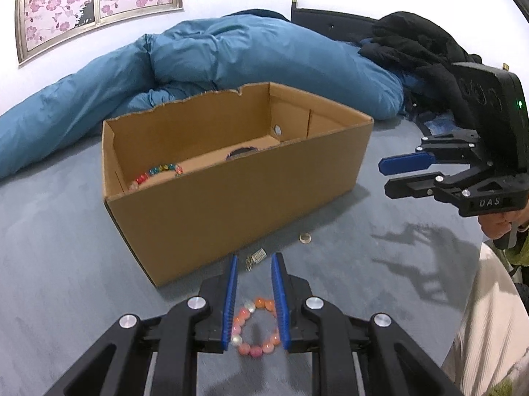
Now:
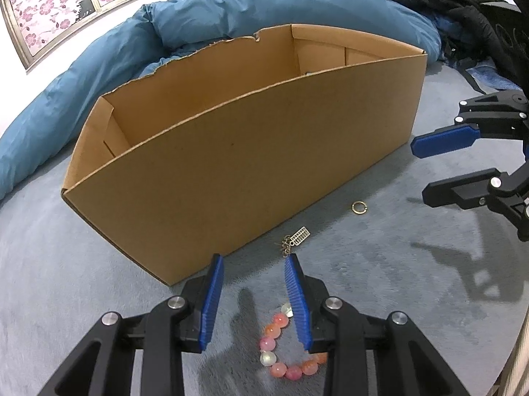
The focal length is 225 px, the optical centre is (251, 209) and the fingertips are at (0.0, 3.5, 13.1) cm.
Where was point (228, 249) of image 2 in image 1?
[206, 262]
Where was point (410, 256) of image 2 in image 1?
[343, 273]
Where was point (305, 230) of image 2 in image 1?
[263, 252]
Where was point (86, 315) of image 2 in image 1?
[76, 312]
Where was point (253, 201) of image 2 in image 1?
[228, 227]
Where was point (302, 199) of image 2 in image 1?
[262, 229]
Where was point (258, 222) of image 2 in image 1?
[229, 243]
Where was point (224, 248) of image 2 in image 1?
[203, 261]
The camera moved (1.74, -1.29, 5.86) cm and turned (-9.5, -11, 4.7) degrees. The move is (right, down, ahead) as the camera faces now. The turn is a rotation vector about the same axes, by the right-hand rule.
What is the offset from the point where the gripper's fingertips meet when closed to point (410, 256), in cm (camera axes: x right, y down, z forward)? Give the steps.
In image 1: (343, 273)
Lens distortion: too large to triangulate
Estimated depth ≈ 13.5 cm
Right of the camera ≈ 12.0 cm
Down from the camera ≈ 3.5 cm
Offset = (right, down, depth) − fingertips = (12.0, 3.5, 13.5) − (0.0, 3.5, 13.1) = (12.0, 0.0, 0.4) cm
Is that point where the fingertips would close? no
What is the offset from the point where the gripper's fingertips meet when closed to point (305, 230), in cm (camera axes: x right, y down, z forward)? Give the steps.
In image 1: (263, 252)
Lens distortion: small
With the camera's turn undone = (263, 252) rotated by (9.5, 11, -4.7) degrees = (309, 212)
Shift in y = 212 − 230 = -18 px
Pixels from centre = 212 − 209 = 3 px
Depth = (focal length × move down − pixels from centre × move ahead) ÷ shift = (225 × (-1.29) − 3 × 5.86) ÷ (-18) = (-290.25 − 17.58) ÷ (-18) = -307.83 ÷ (-18) = 17.1 cm
Right of the camera = (x − centre x) × depth ÷ focal length = (305 − 251) × 17.1 ÷ 225 = 4.1 cm
Down from the camera = (y − centre y) × depth ÷ focal length = (230 − 209) × 17.1 ÷ 225 = 1.6 cm
Offset = (right, down, depth) − fingertips = (4.1, 1.6, 17.1) − (0.0, 3.5, 13.1) = (4.1, -1.9, 4.0) cm
Is that point where the fingertips would close? no
